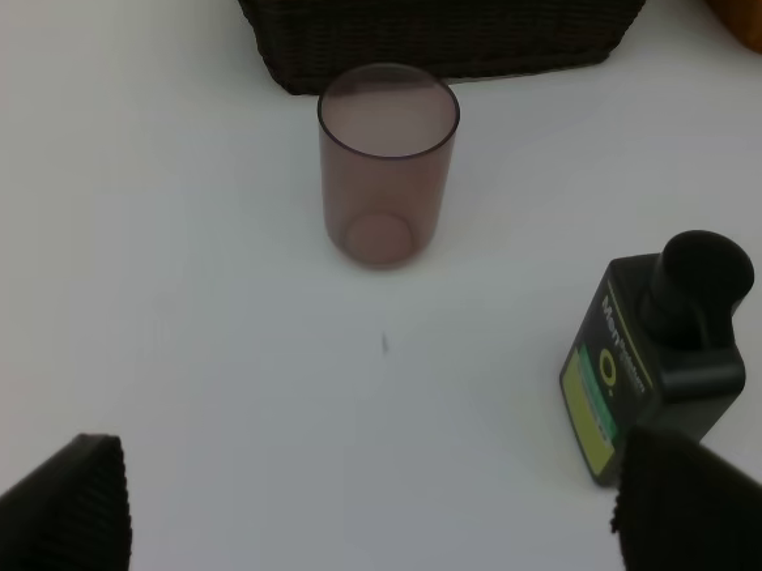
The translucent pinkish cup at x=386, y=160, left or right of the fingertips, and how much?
14 millimetres to the right
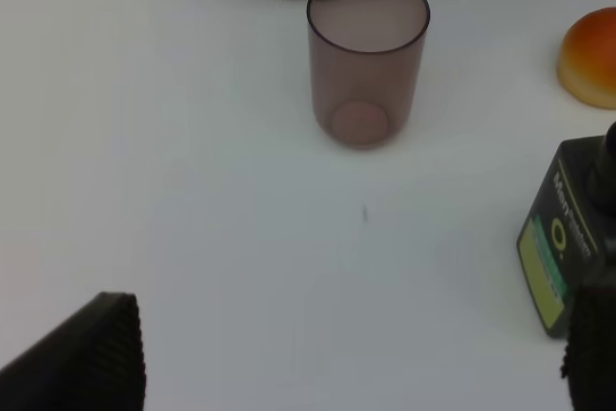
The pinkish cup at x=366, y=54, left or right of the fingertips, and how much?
14 millimetres to the right
